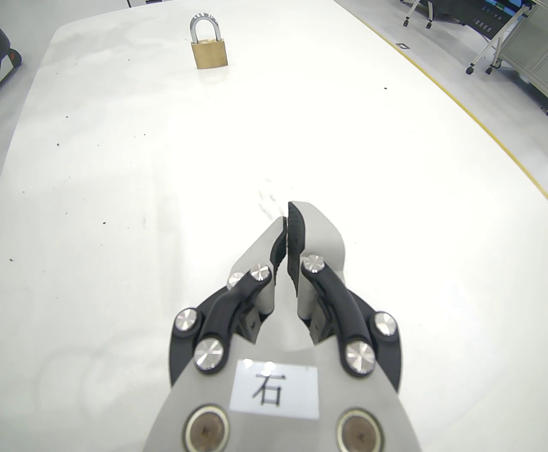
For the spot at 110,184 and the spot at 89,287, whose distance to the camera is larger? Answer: The spot at 110,184, by depth.
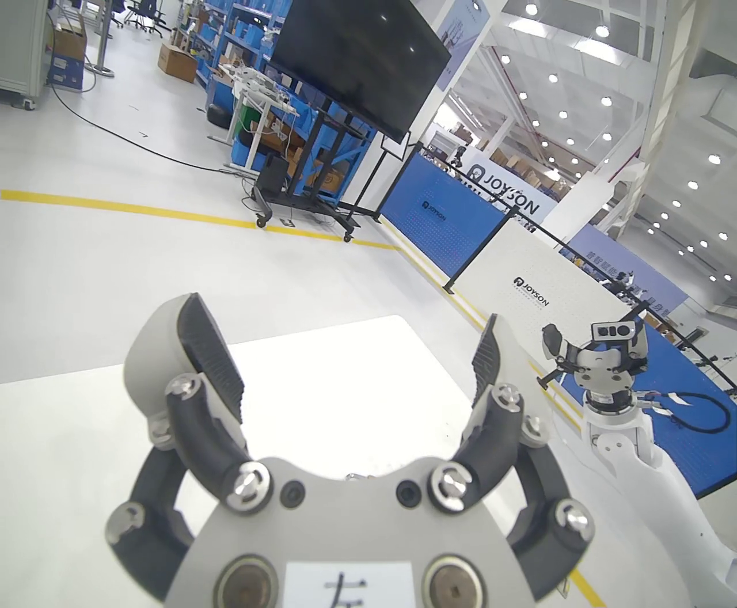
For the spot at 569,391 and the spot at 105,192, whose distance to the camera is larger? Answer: The spot at 569,391, by depth.
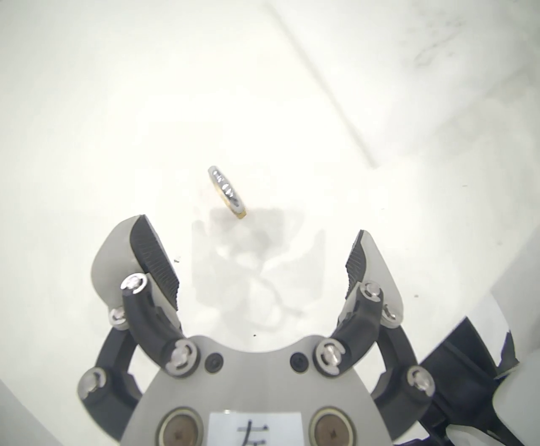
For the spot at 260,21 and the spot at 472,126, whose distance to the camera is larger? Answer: The spot at 472,126, by depth.
